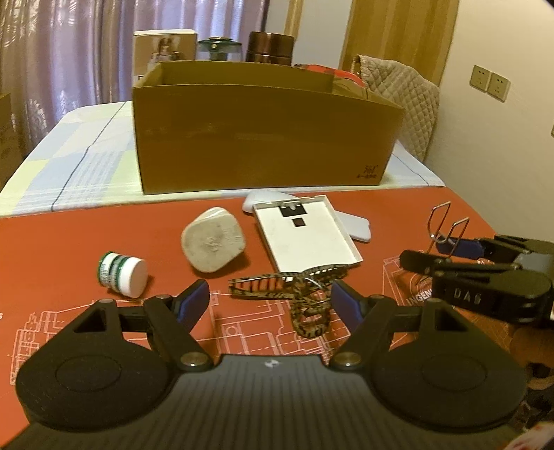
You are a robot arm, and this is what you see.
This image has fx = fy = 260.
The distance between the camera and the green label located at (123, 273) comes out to 16.4 centimeters.
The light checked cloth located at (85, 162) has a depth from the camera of 31.1 centimeters.
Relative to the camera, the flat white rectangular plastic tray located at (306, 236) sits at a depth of 25.4 centimeters.
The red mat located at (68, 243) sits 20.3 centimeters from the camera.
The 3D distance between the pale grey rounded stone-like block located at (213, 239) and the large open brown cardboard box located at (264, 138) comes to 13.3 centimeters.
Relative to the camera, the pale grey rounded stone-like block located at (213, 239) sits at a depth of 20.3 centimeters.
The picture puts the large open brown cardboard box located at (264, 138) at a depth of 27.4 centimeters.
